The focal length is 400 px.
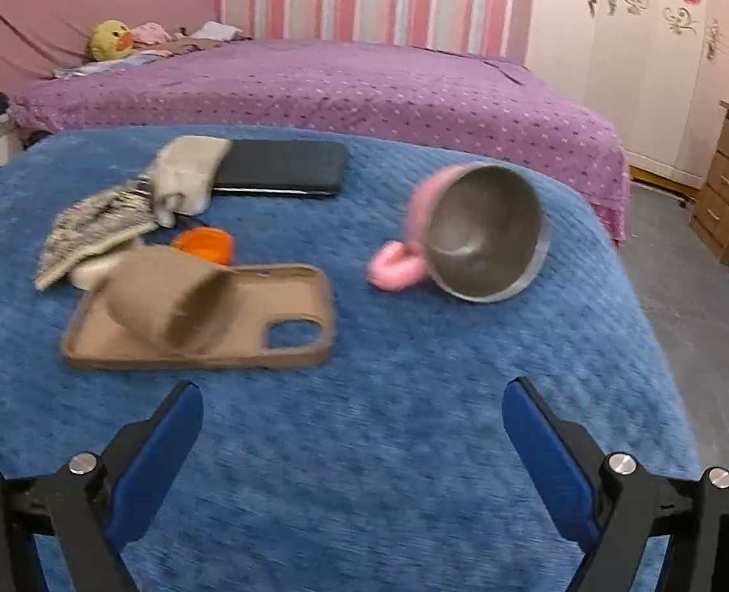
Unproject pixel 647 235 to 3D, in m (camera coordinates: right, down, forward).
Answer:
(1.293, -0.250, 1.464)

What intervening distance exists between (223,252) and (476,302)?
159 mm

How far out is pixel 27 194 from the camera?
0.30 metres

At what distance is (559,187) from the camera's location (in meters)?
0.36

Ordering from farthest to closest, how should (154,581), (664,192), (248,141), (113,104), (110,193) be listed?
(664,192) → (113,104) → (248,141) → (110,193) → (154,581)

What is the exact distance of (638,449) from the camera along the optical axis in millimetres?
151

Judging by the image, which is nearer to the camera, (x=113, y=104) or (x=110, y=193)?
(x=110, y=193)

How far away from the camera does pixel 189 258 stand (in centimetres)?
18.2

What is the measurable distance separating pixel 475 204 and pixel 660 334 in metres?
1.11

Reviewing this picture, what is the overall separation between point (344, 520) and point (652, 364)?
19.5cm

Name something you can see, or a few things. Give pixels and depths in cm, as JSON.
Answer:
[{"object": "purple bed", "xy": [324, 90], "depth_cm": 86.9}, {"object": "beige cloth", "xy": [185, 171], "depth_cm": 29.2}, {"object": "black phone", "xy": [282, 168], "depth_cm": 32.5}, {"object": "tan phone case", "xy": [285, 348], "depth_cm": 18.4}, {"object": "brown paper cup", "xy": [169, 303], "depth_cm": 16.4}, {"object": "orange lid", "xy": [207, 242], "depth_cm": 24.9}]

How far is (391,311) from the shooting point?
8.69 inches

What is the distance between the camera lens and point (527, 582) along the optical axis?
109mm

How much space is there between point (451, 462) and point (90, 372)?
0.583 feet

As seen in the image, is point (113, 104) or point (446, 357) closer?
point (446, 357)

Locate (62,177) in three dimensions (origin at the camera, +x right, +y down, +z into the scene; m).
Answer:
(-0.329, -0.124, 0.328)

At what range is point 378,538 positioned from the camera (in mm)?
126

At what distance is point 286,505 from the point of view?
13.4 centimetres
